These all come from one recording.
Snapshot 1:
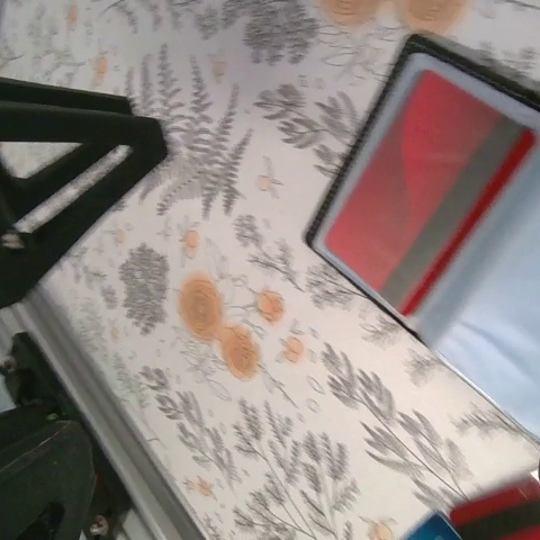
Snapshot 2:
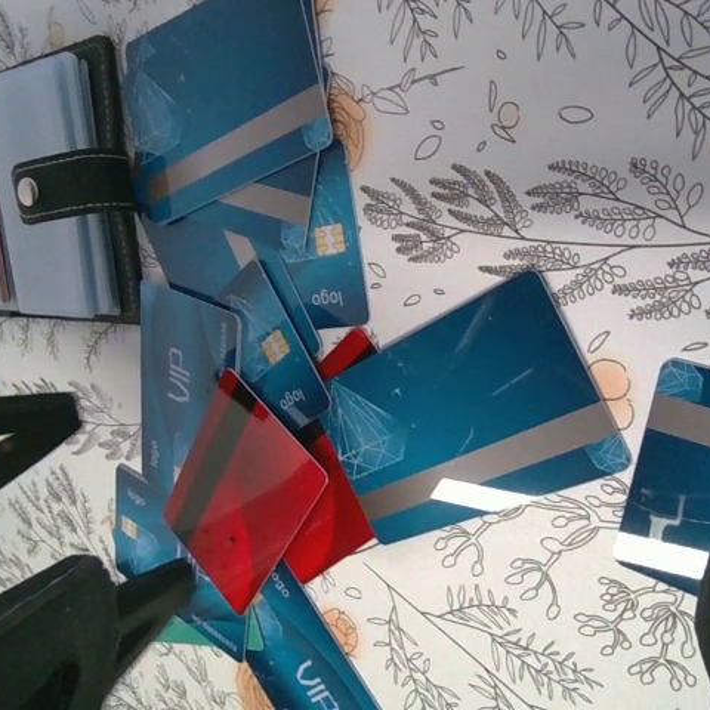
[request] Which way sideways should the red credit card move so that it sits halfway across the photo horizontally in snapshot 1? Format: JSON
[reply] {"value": "left"}
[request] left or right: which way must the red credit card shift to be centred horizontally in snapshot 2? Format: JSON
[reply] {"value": "right"}
